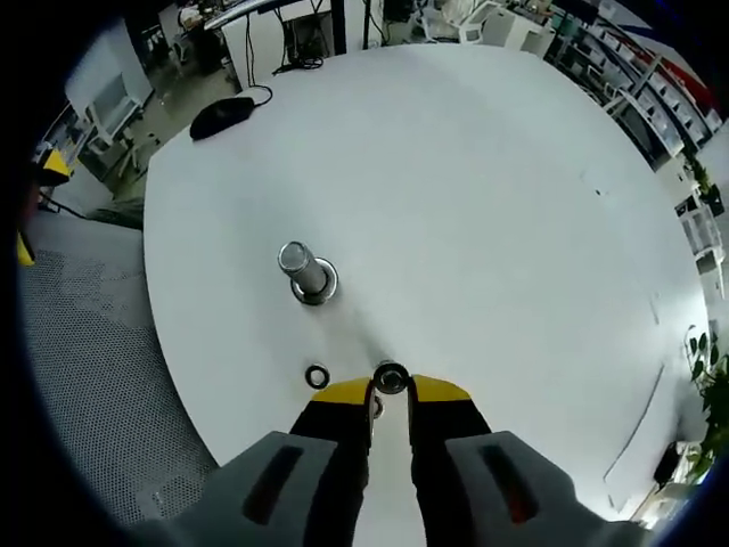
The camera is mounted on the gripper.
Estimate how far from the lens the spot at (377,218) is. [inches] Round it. I'd say 8in.
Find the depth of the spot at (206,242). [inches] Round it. Around 8in.
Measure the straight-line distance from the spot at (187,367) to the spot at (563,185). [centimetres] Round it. About 51cm, straight-line.
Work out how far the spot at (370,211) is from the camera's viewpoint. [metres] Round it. The spot at (370,211) sits about 0.22m away.
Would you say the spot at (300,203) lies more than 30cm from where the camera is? No
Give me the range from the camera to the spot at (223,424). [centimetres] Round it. Roughly 15cm from the viewpoint.
